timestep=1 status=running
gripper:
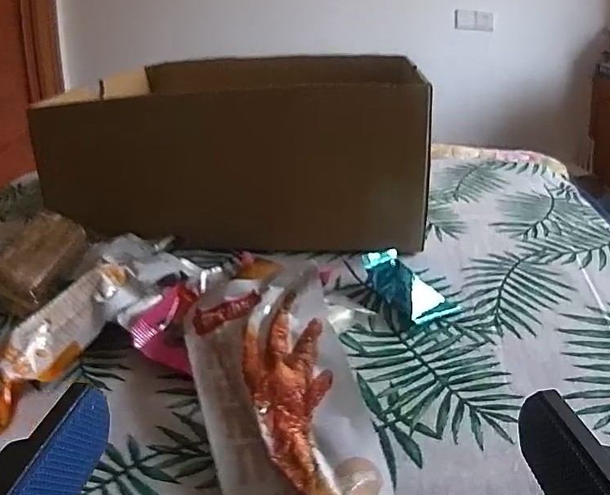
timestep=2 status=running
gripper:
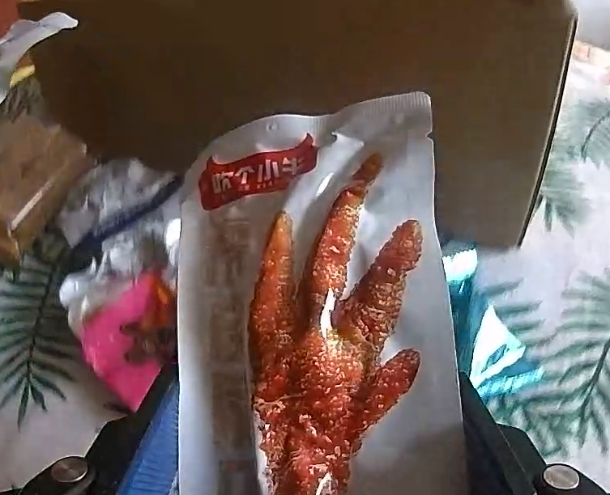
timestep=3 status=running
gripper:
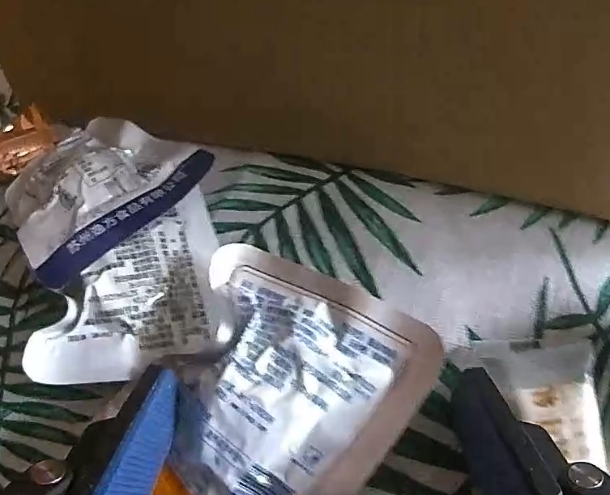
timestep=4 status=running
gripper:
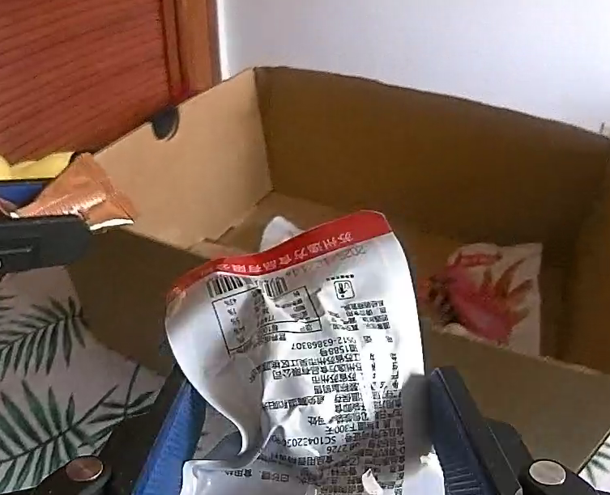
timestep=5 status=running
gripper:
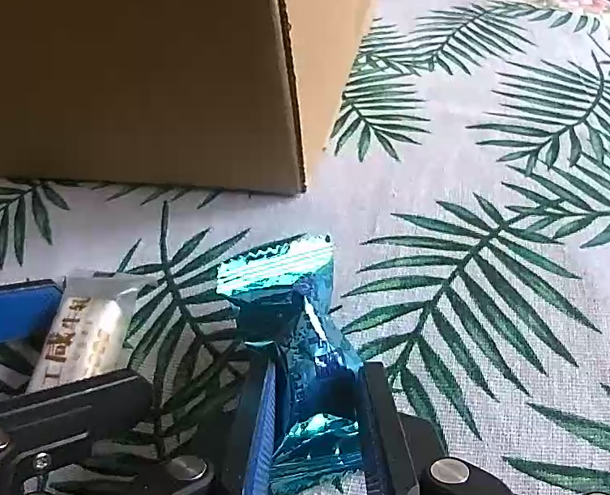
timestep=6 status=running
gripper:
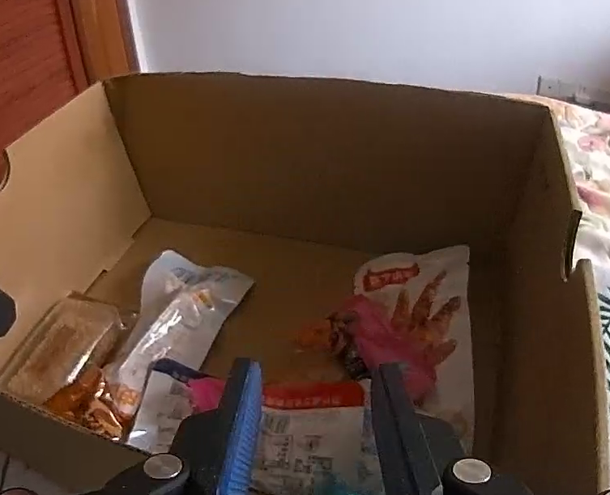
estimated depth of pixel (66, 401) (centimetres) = 22.5
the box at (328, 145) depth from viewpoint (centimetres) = 30.8
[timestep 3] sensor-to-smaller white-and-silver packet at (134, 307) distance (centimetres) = 12.9
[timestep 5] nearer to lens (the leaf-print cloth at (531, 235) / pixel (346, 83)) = leaf-print cloth at (531, 235)
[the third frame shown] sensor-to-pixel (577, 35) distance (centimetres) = 10.6
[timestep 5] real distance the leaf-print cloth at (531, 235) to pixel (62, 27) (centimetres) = 18.1
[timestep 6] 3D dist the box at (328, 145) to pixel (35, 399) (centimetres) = 23.3
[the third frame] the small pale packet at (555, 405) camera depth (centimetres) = 10.3
